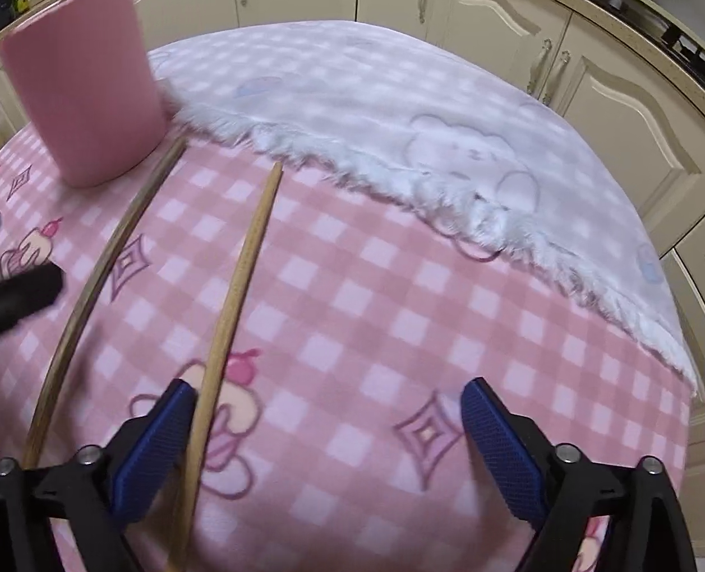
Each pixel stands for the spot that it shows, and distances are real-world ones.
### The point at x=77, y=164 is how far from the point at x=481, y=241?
about 21.6 cm

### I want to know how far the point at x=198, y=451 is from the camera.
about 10.0 cm

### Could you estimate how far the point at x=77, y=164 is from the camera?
about 13.9 cm

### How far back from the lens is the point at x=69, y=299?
about 12.2 cm

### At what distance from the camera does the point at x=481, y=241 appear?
about 14.8 cm

